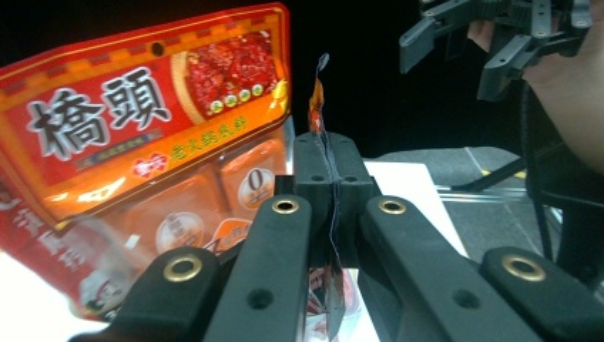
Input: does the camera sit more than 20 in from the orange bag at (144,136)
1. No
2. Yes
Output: 1
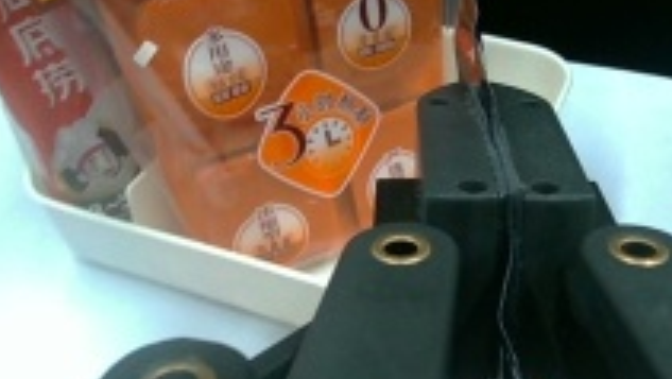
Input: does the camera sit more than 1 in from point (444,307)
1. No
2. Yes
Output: 2
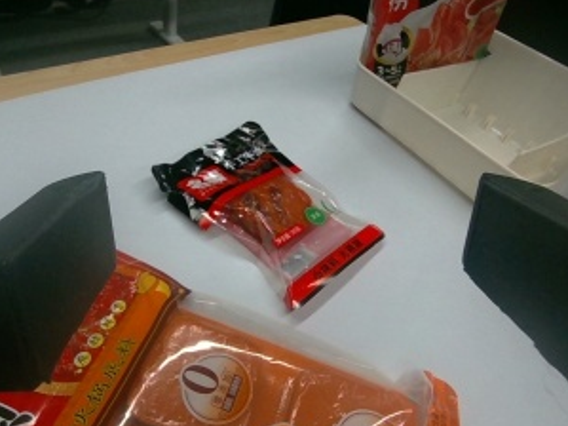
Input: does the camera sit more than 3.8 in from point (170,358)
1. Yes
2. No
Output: 1
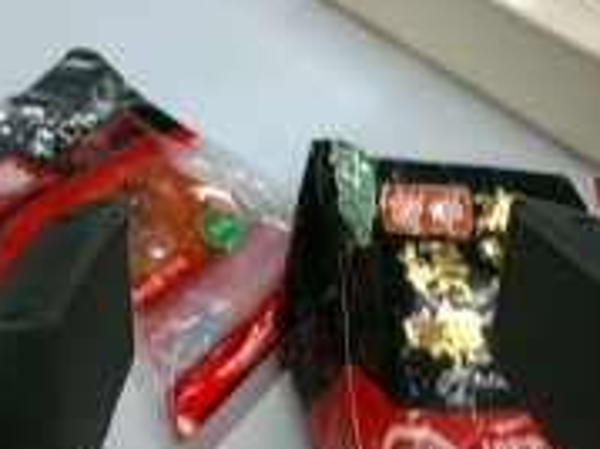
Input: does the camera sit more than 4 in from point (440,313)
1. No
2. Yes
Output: 2
